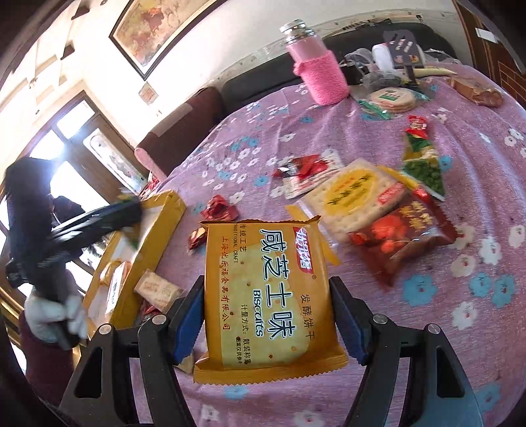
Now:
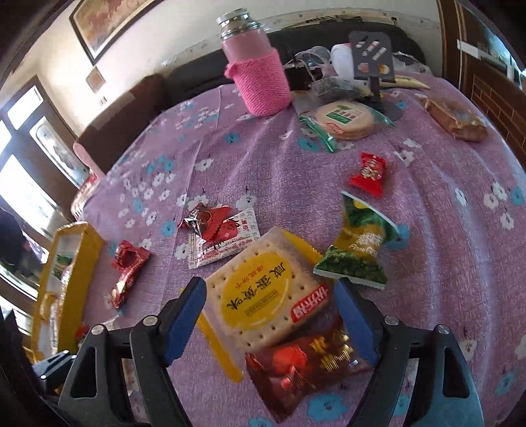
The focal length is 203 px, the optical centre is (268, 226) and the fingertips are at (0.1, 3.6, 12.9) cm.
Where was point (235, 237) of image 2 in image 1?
[326, 170]
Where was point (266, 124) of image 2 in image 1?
[332, 109]
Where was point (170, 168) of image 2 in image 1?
[255, 144]
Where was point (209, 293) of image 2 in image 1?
[311, 200]
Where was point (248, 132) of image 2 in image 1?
[319, 115]
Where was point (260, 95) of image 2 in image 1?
[324, 87]
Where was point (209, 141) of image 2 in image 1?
[288, 123]
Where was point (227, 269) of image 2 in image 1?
[325, 184]
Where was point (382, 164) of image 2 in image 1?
[424, 121]
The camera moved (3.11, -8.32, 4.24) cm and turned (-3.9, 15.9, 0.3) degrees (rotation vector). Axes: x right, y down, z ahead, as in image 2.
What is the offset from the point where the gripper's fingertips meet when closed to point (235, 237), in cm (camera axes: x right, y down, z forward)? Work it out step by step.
In image 1: (326, 170)
Lens distortion: small
Without the rotation = (326, 170) rotated by (3.9, -15.9, -0.3) degrees = (268, 157)
Parallax in y = 157 - 237 = -80 px
Pixels from centre = 157 - 226 = -69 px
Depth = (focal length · move down - pixels from centre · move ahead) / parallax = (203 · (-8.32) - (-69) · 4.24) / (-80) = (-1688.96 - (-292.56)) / (-80) = -1396.4 / (-80) = 17.5 cm
Right of the camera = (x - centre x) · depth / focal length = (235 - 268) · 17.5 / 203 = -2.8 cm
Down from the camera = (y - centre y) · depth / focal length = (237 - 226) · 17.5 / 203 = 0.9 cm
Offset = (right, down, depth) - fingertips = (-2.8, 0.9, 17.5) - (0.1, 3.6, 12.9) = (-2.9, -2.7, 4.6) cm
If I closed now, would that point be between the fingertips? no
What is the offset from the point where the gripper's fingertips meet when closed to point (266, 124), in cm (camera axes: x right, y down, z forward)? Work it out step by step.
In image 1: (332, 109)
Lens distortion: too large to triangulate
Depth by eye ≈ 27.0 cm
Right of the camera ≈ -0.3 cm
Down from the camera ≈ -14.8 cm
Offset = (right, down, depth) - fingertips = (-0.3, -14.8, 27.0) - (0.1, 3.6, 12.9) = (-0.4, -18.4, 14.1) cm
If I closed now, would that point be between the fingertips? no
